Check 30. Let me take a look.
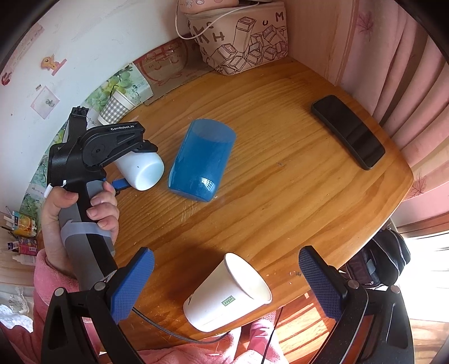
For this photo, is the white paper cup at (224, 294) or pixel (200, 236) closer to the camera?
the white paper cup at (224, 294)
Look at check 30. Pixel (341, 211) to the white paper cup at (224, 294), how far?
18.5 cm
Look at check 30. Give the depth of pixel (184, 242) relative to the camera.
23.3 cm
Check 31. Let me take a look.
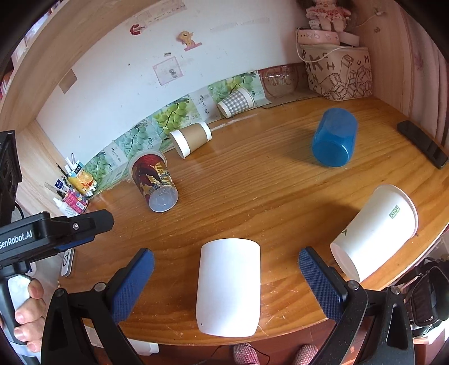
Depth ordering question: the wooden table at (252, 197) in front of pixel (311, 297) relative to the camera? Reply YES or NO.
NO
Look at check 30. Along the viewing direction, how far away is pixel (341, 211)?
20.2 cm
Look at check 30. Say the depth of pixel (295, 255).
20.1 cm
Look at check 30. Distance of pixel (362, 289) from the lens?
5.7 cm
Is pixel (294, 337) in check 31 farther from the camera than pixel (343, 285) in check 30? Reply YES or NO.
YES
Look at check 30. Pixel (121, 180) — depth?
23.9 cm
